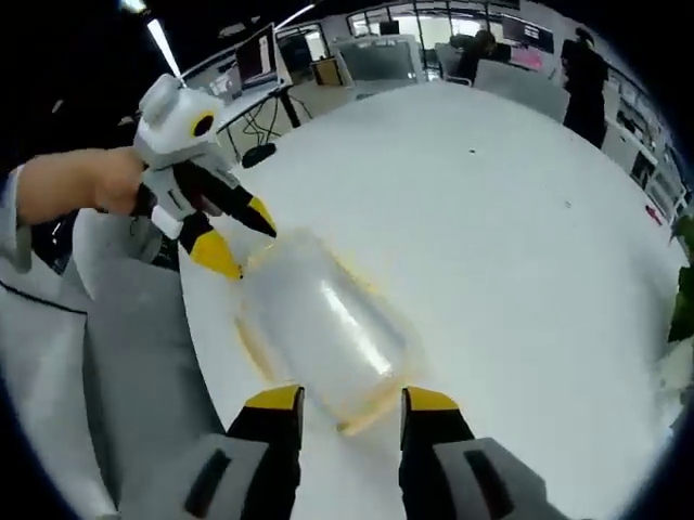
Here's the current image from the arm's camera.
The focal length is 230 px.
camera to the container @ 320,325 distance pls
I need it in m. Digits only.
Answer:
0.251
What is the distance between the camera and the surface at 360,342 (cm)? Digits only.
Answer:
23.0
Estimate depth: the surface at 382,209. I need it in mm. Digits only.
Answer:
318
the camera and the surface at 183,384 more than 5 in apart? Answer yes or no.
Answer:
Yes.
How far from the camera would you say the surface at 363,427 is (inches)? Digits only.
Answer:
7.3
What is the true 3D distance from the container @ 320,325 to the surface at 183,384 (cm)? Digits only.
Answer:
23.1
